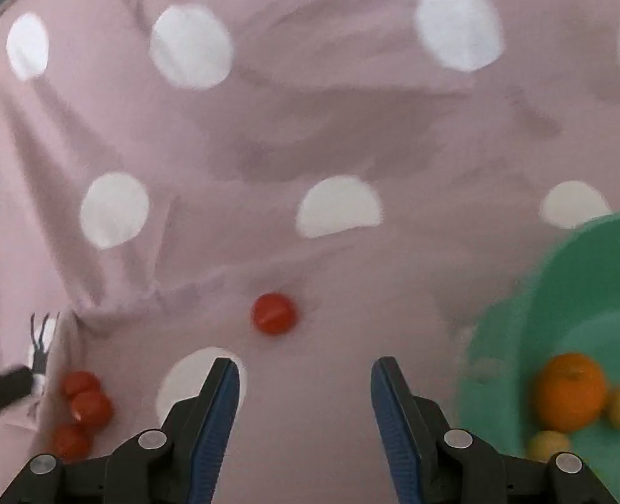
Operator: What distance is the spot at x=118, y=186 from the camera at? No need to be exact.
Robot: Roughly 31 cm.
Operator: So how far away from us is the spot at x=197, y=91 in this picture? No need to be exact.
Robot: It's roughly 27 cm from the lens.
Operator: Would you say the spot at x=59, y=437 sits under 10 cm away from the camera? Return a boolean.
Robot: False
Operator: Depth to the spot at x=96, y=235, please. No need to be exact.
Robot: 30 cm.
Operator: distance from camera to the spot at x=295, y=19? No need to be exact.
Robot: 23 cm, roughly.
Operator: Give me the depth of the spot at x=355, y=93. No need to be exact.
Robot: About 26 cm.
